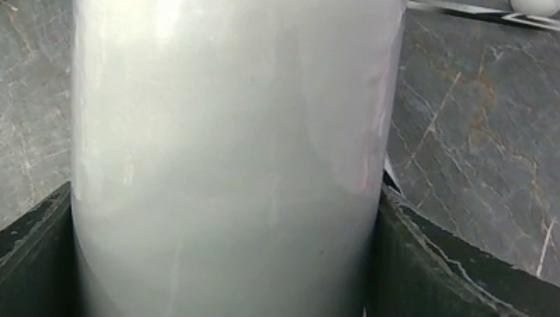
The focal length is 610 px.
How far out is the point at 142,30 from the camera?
0.092 metres

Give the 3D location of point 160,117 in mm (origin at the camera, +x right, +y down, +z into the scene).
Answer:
(-19, -7, 95)

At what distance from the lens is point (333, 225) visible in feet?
0.350

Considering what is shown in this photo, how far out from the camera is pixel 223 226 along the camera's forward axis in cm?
9.9

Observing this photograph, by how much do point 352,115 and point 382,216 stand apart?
0.092ft

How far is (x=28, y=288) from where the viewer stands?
0.311 ft

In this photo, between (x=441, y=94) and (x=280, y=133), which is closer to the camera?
(x=280, y=133)

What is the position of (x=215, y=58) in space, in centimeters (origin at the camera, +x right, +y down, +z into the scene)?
(-1.0, -1.5, 9.1)

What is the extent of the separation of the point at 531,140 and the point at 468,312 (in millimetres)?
276

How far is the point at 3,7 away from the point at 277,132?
290mm

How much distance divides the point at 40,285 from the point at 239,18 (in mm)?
55

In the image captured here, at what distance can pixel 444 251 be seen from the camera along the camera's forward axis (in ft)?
0.331

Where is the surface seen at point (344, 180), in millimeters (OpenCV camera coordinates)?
(11, 4, 105)

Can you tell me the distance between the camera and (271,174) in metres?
0.098

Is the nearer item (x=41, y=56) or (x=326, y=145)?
(x=326, y=145)

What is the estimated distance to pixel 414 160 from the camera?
0.326m

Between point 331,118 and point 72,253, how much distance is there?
5.8 cm

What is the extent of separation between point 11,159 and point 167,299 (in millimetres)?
242

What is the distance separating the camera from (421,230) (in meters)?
0.111

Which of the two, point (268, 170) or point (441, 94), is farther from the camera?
point (441, 94)

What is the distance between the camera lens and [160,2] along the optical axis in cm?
9.0
